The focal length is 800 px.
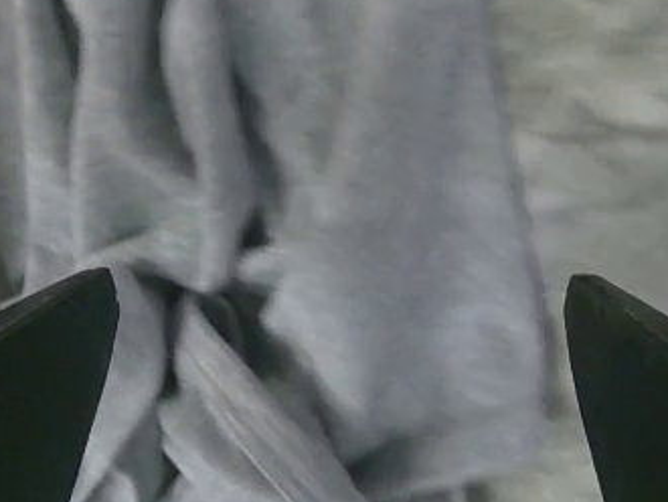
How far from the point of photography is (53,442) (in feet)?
0.412

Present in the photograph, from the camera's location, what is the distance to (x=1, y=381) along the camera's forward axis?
0.354 feet

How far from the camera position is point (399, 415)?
220mm

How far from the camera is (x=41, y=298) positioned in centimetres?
12.6

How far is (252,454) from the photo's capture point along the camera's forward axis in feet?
0.675

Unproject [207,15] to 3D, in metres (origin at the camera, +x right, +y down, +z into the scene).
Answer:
(-0.029, -0.055, 0.182)

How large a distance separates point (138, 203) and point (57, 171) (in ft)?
0.107

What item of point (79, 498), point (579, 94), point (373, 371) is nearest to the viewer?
point (579, 94)

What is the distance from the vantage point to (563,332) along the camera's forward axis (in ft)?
0.691

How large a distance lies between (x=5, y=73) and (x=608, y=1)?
0.608 ft

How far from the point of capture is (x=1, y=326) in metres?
0.113

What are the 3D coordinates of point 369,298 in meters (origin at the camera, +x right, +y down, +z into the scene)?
(0.009, 0.012, 0.204)

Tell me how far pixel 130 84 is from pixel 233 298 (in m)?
0.064

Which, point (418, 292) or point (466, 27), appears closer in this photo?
point (466, 27)

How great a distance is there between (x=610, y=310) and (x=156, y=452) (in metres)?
0.194

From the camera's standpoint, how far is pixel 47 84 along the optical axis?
0.218 m

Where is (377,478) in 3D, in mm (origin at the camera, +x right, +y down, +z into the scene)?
(12, 61, 220)

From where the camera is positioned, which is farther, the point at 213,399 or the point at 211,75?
the point at 213,399

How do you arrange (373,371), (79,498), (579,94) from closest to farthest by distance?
(579,94), (373,371), (79,498)

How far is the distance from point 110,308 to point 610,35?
12.3 centimetres

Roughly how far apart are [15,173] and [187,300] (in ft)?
0.309

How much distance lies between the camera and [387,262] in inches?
8.13
